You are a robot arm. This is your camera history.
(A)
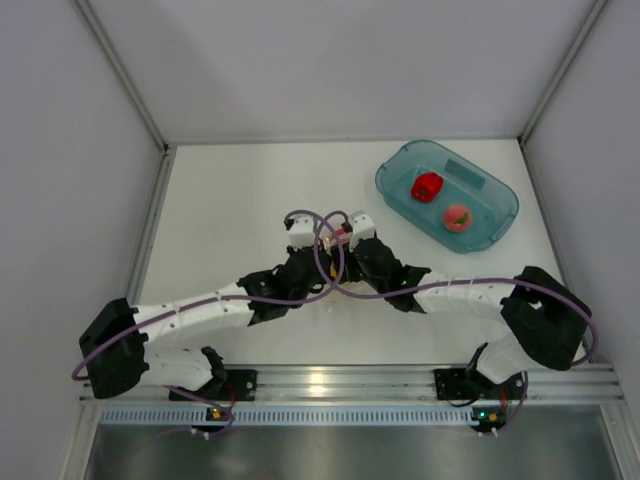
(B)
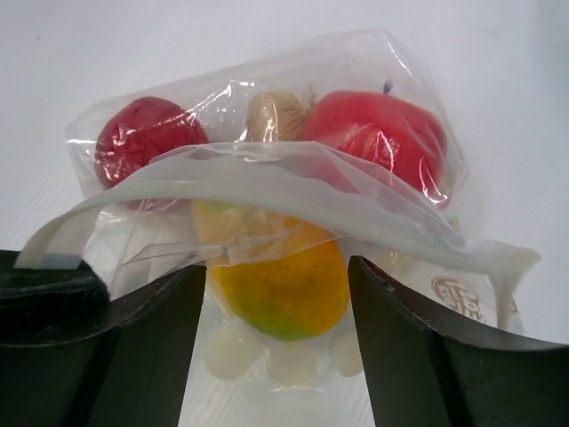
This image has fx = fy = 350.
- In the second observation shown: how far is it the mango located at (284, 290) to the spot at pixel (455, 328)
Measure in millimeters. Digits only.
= 94
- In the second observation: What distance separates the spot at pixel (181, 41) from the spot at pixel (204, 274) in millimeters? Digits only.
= 203
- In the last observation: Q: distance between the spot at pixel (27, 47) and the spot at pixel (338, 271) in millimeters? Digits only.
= 305
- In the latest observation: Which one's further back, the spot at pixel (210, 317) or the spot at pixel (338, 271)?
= spot at pixel (210, 317)
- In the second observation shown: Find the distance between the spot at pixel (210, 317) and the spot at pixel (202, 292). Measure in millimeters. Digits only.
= 86
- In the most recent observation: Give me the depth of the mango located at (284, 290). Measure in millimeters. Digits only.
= 162
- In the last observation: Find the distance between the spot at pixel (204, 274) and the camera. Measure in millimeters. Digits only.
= 148
